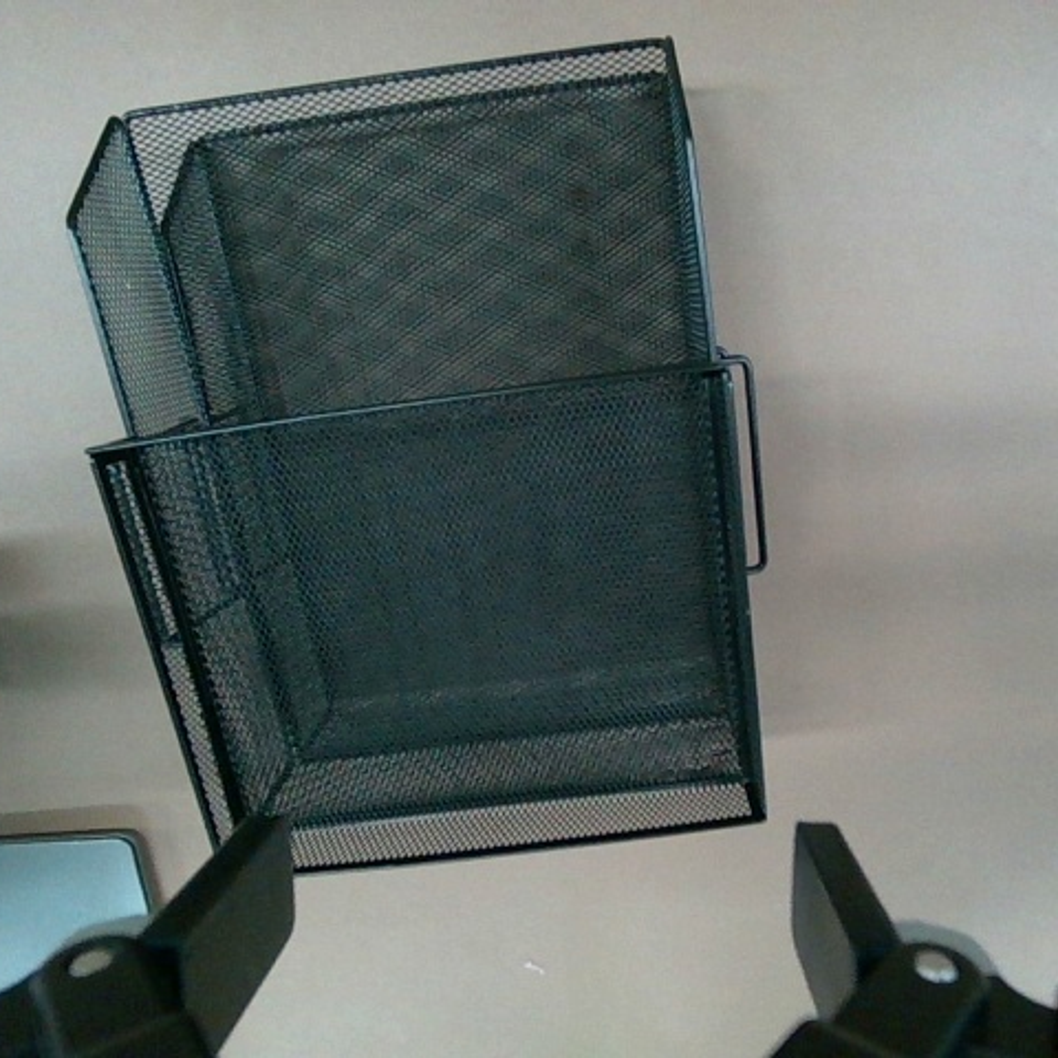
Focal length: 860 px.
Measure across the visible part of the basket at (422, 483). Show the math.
Actual size ≈ 34.7 cm
Opposite edges: (379, 78), (476, 850)
Apparent size = √((476 - 379)² + (850 - 78)²) = 778 px
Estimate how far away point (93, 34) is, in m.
0.42
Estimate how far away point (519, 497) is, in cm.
47.7
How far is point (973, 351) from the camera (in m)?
0.46
